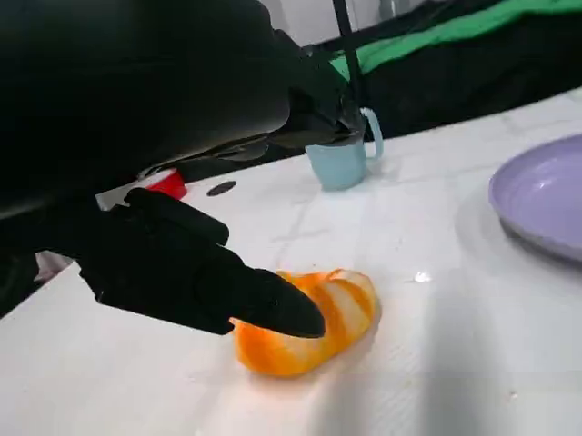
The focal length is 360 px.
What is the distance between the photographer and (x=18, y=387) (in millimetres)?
315

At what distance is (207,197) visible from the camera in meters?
0.631

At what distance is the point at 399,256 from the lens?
0.303 m

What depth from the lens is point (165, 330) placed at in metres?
0.320

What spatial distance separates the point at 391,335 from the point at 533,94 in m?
0.637

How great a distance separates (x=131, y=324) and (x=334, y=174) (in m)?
0.282

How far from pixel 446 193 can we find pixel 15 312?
0.553 m

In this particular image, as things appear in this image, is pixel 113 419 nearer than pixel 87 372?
Yes

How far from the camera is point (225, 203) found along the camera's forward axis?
22.35 inches

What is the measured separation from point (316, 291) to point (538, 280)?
0.145 metres

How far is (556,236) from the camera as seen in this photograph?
0.830ft

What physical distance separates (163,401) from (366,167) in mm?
351

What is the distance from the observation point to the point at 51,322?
406 mm

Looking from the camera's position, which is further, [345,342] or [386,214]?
[386,214]

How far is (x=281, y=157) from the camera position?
0.714 meters

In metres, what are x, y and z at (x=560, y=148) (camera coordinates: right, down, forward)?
(0.242, -0.065, 0.324)

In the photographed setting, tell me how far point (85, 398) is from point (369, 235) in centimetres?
27.4

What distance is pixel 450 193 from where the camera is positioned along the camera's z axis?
1.202 feet

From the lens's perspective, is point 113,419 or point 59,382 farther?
point 59,382

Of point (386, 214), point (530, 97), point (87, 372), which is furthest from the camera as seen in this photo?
point (530, 97)

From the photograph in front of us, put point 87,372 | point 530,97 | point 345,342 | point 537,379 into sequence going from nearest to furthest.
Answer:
point 537,379 < point 345,342 < point 87,372 < point 530,97

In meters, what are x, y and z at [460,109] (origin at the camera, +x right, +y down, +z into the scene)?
(0.318, -0.214, 0.688)

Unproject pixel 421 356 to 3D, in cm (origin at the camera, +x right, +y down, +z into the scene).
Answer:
(7.4, 8.1, 21.0)
